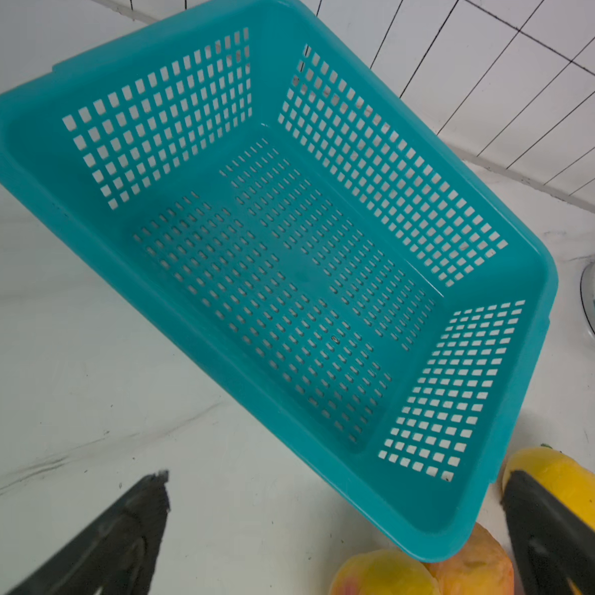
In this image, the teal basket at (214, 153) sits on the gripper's left.
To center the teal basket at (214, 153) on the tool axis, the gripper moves 10.8 cm to the left and 5.4 cm up.
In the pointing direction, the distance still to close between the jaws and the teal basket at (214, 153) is 28.9 cm.
